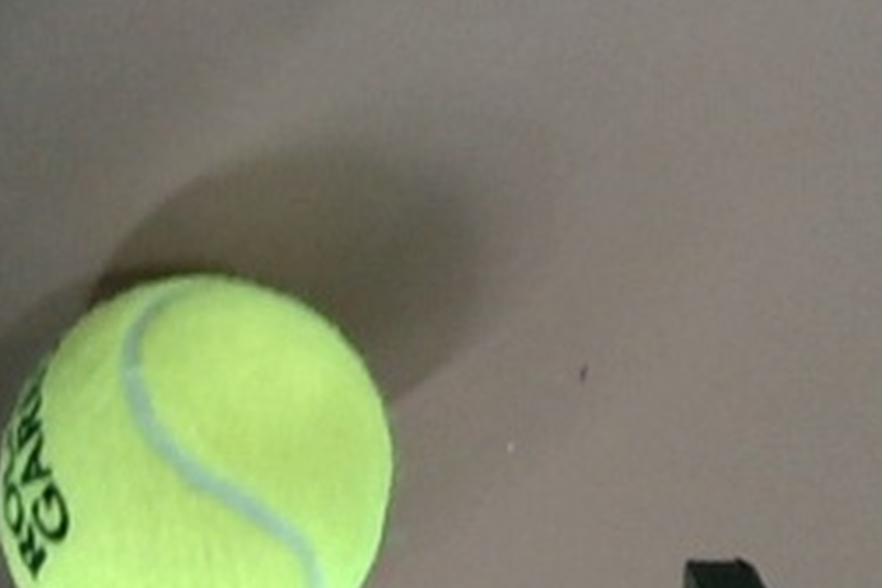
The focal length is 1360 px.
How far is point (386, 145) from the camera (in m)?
0.251
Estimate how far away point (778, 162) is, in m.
0.269
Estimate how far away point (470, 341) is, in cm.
27.6
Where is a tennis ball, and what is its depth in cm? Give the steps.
Pixel: (194, 484)
Opposite edges: (12, 422), (377, 544)
Span in the image = √((377 - 12)² + (544 - 422)²) = 385 px
True span ≈ 6.3 cm
Distance = focal length · true span / span in the image = 1360 · 6.3 / 385 = 22.3 cm
